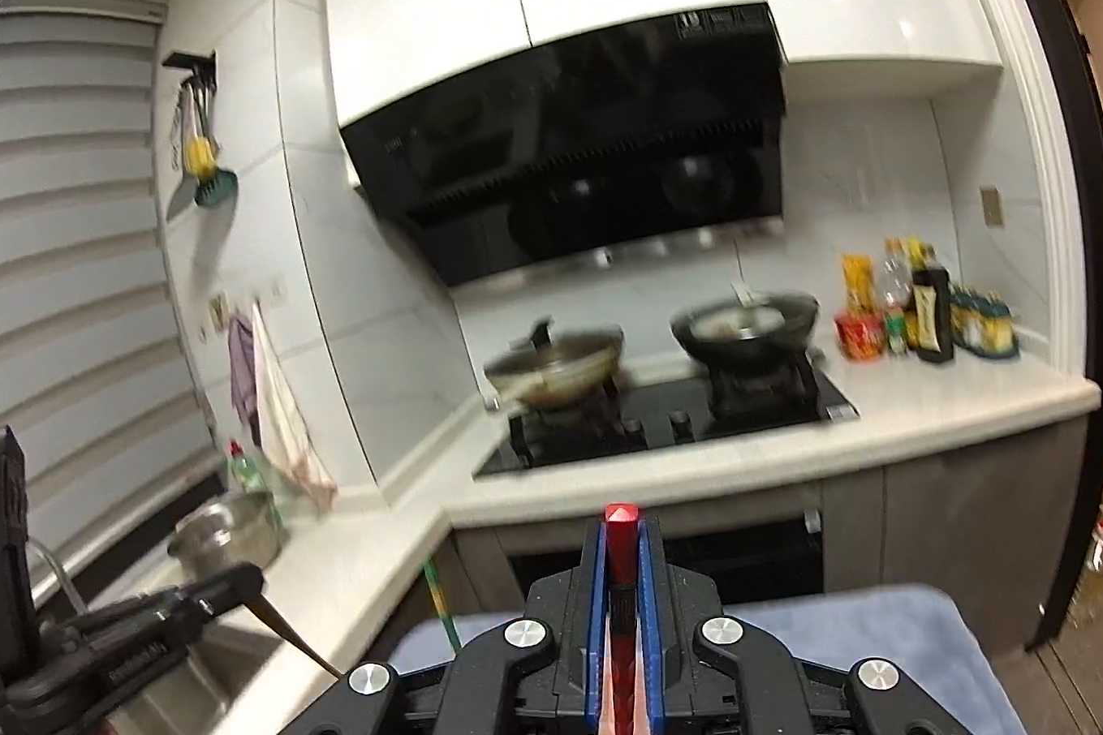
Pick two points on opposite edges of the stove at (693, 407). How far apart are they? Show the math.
True size ≈ 71.5 cm
Edges: (509, 436), (834, 385)
Size in pixels = √((834 − 509)² + (436 − 385)²) = 329 px
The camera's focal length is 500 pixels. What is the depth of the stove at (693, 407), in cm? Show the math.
Distance from the camera = focal length × true size ÷ size in pixels = 500 × 71.5 ÷ 329 = 108.7 cm
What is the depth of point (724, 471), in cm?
80.7
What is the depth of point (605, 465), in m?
0.921
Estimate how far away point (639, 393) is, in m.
1.263
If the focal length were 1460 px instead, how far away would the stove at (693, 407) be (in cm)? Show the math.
Distance from the camera = focal length × true size ÷ size in pixels = 1460 × 71.5 ÷ 329 = 317.3 cm
